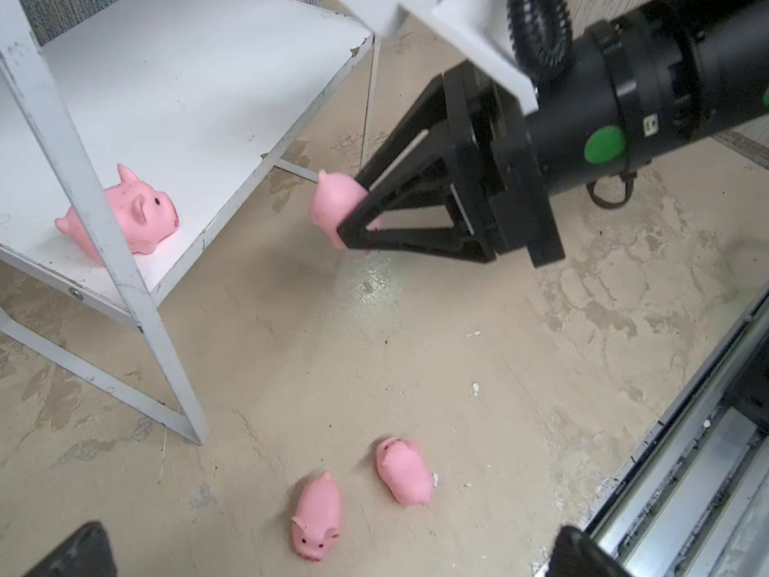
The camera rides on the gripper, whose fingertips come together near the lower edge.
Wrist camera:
Q1. How far must the end effector travel sideways and vertically to aim directly at the figurine seen at (336, 196)?
A: right by 0.3 cm / down by 2.8 cm
B: right by 0.3 cm / up by 2.8 cm
A1. B

Q2. Tool tip moves 40 cm along its heading. Still short of the figurine seen at (336, 196) afterwards?
A: No
B: Yes
A2. A

Q3. How much does the wrist need to advance for the fingertips to be even with the pink plastic pig seen at (318, 511)?
A: 6.3 cm
B: 29.0 cm
C: 2.9 cm
D: 13.5 cm
A3. D

Q4. Measure the sideways offset of the pink plastic pig seen at (318, 511) from the jaws.
A4. left by 0.8 cm

